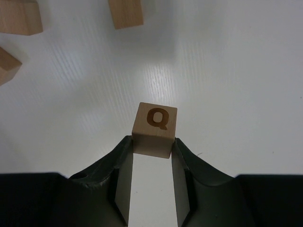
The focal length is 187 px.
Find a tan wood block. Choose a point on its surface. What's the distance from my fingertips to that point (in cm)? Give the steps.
Where the fingertips would meet: pixel (151, 142), depth ≈ 14.9 cm
Tan wood block: pixel (155, 129), depth ≈ 13.4 cm
Ahead = object depth − fingertip depth = 13.4 − 14.9 = -1.5 cm
Right of the fingertips ≈ 0.3 cm
Down from the fingertips ≈ -1.2 cm
Straight-line distance = √(ahead² + right² + down²) = √((-1.5)² + 0.3² + (-1.2)²) = 1.9 cm
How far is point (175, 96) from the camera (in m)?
0.259
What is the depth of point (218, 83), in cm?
25.1
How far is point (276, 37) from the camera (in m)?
0.223
